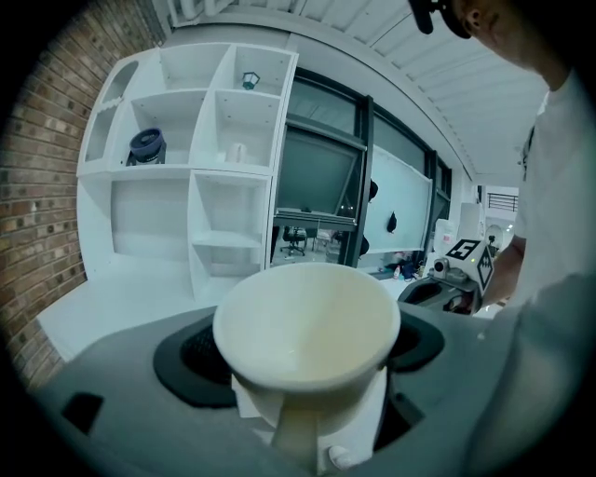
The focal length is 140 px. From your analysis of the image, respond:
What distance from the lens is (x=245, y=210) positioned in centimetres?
73.3

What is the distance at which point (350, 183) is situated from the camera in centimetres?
132.5

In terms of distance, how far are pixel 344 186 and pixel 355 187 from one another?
0.120m

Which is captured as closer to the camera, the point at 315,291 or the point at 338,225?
the point at 315,291

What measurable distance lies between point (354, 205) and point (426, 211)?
5.431ft

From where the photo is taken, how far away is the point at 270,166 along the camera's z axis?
46.2 centimetres

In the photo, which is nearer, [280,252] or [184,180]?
[184,180]

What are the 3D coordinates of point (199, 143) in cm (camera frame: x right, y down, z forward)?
(-35.8, -33.3, 37.8)

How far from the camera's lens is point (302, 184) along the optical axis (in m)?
1.190

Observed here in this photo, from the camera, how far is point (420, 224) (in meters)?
1.856

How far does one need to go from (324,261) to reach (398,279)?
1.142 m

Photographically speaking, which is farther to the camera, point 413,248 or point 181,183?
point 413,248

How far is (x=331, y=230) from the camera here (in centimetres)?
141.6

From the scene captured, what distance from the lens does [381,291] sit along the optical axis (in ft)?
0.277

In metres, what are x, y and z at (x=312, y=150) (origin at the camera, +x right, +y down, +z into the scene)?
(0.104, -0.780, 1.149)

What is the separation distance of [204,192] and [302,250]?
1.017 m

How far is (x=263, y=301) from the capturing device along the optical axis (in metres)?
0.097

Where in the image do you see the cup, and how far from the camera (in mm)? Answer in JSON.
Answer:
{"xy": [307, 322], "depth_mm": 102}
